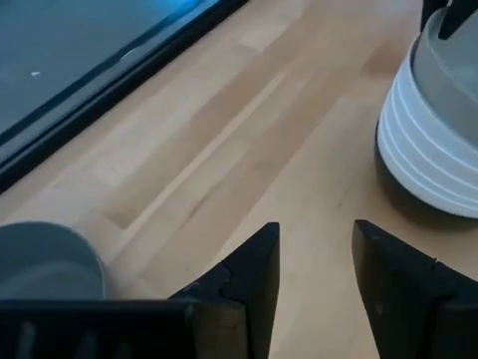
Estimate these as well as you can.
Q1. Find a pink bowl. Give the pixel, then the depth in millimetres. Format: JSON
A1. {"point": null, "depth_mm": null}

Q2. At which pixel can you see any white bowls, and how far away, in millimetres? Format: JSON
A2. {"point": [458, 184], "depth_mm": 249}

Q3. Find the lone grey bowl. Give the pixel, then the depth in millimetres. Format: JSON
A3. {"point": [20, 264], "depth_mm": 283}

